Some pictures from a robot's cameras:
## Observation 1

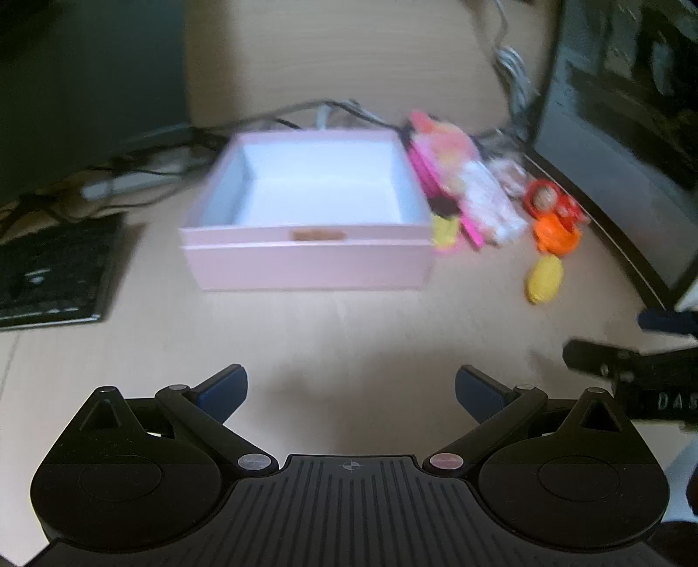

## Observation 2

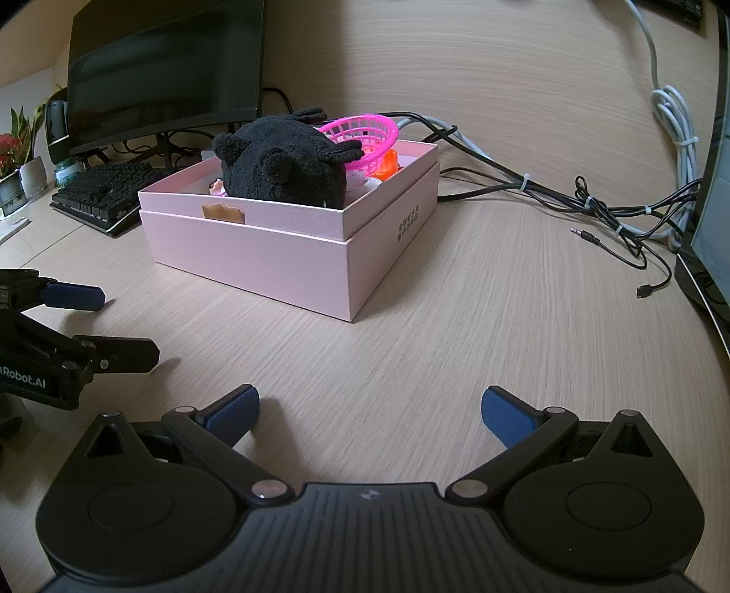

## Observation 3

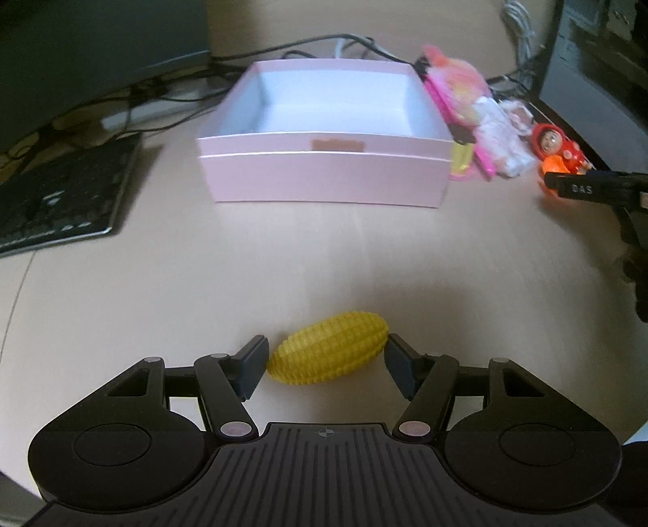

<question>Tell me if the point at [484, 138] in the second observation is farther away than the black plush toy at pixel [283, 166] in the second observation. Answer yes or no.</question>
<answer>Yes</answer>
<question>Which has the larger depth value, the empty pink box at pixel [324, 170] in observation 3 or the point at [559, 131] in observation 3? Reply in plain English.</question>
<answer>The point at [559, 131] in observation 3 is farther.</answer>
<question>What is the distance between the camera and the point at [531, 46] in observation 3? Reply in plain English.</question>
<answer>It's 32.6 cm away.</answer>
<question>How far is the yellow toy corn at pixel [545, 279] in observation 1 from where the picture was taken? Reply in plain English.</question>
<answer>Roughly 26.2 cm from the viewpoint.</answer>
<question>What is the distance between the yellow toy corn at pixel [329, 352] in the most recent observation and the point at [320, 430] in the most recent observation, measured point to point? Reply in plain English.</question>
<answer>That's roughly 7.3 cm.</answer>
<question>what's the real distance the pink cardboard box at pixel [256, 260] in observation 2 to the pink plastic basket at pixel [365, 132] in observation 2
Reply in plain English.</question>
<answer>Approximately 15.0 cm.</answer>
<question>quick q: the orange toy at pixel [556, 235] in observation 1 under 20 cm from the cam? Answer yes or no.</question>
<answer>No</answer>
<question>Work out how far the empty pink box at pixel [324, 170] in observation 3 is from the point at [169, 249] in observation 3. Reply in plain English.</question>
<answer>Just about 14.1 cm.</answer>
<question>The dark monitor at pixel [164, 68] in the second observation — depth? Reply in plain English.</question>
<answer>Maybe 35.0 cm.</answer>
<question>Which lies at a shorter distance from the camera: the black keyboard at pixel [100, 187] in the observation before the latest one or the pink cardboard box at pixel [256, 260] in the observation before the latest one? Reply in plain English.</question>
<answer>The pink cardboard box is closest.</answer>
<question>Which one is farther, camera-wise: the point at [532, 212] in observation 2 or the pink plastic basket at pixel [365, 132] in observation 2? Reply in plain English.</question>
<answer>The point at [532, 212] in observation 2 is more distant.</answer>
